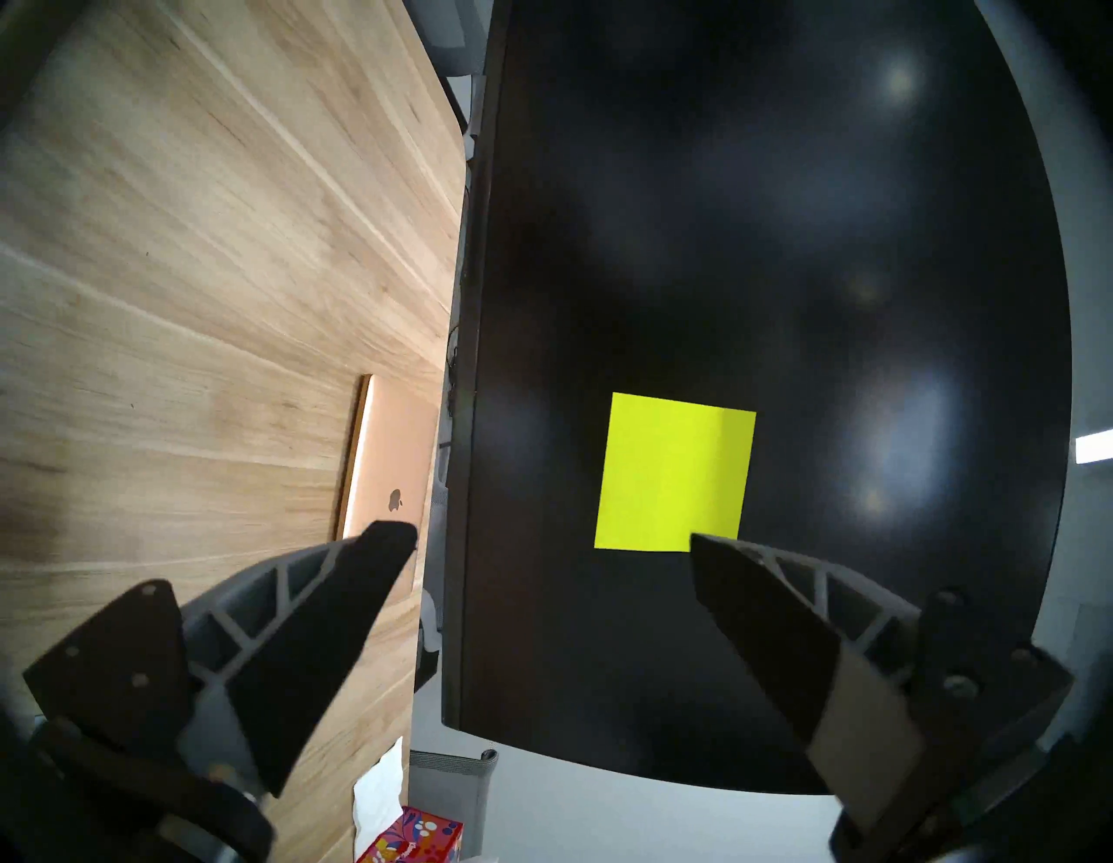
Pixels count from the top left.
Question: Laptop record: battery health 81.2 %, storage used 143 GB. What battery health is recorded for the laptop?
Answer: 81.2 %

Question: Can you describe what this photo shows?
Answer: A two-fingered gripper is held over a glossy black surface with a bright square of paper on it, next to a wooden table holding a closed laptop and a colorful tissue box.

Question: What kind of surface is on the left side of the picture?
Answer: A light wooden tabletop

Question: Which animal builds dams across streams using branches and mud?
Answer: The beaver

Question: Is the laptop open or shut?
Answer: The laptop is shut.

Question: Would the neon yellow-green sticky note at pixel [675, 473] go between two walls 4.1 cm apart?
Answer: nope

